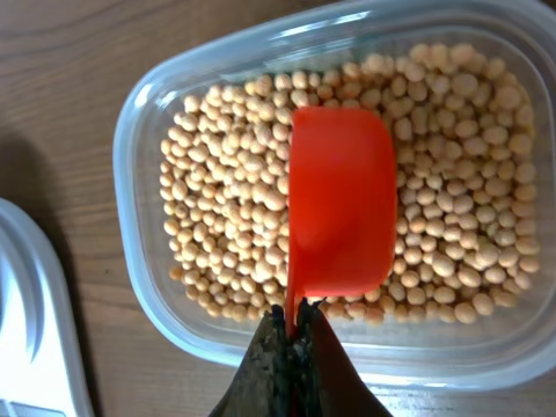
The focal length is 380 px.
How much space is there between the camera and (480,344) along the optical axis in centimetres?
11.5

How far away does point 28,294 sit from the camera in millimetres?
253

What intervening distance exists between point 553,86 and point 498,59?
1.7cm

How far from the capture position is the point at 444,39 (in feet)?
0.38

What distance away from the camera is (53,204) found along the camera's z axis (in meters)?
0.28

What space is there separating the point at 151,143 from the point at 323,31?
0.08m

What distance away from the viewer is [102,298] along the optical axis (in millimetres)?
271

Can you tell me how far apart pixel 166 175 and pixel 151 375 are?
17.4 centimetres

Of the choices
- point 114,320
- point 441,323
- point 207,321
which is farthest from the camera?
point 114,320

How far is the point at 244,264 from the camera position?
0.15 metres

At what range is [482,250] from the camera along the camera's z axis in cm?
12.1

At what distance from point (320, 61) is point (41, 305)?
250 millimetres

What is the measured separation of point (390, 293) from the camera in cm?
13.9

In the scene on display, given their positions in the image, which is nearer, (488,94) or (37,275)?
(488,94)

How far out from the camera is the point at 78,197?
268 millimetres

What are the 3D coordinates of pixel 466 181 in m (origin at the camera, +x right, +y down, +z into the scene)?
(0.063, -0.009, 0.124)

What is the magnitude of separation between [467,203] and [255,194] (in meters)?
0.07

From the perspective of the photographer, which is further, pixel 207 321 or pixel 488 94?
pixel 207 321

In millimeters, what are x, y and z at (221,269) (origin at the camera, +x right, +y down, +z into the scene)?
(-23, 25, 155)

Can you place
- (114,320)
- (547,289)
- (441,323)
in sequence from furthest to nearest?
(114,320) → (441,323) → (547,289)

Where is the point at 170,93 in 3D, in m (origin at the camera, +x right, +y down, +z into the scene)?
(-0.041, -0.044, 0.142)

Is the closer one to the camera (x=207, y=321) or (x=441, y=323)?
(x=441, y=323)

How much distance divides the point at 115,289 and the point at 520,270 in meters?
0.24
